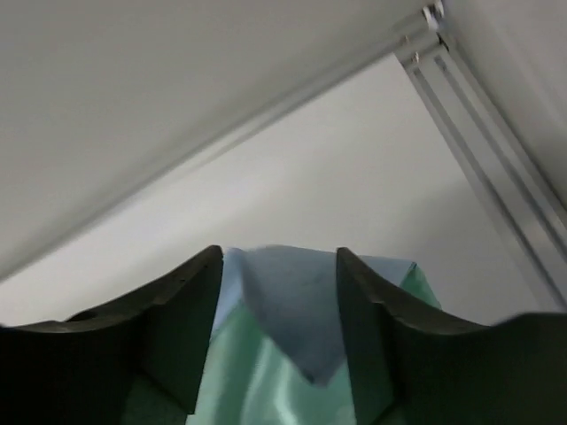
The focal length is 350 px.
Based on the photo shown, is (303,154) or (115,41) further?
(303,154)

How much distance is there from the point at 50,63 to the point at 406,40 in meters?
0.412

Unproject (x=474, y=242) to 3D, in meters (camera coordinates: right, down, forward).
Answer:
(0.213, 0.037, 0.402)

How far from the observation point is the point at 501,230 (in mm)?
394

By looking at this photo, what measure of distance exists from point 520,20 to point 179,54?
1.081 feet

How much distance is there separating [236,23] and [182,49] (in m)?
0.058

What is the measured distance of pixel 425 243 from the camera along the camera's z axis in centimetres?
42.0

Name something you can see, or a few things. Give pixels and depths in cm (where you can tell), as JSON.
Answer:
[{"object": "aluminium rail", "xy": [478, 133], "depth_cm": 41.8}, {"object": "pillowcase", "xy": [292, 328]}]

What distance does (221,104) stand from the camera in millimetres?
449

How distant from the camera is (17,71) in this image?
0.293m

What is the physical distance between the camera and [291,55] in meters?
0.417

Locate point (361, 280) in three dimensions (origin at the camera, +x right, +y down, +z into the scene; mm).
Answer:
(21, 21, 103)

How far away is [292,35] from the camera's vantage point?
38.6cm

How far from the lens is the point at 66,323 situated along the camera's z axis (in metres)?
0.068

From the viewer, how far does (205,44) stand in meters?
0.347

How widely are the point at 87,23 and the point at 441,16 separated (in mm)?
408

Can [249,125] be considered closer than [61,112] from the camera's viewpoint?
No
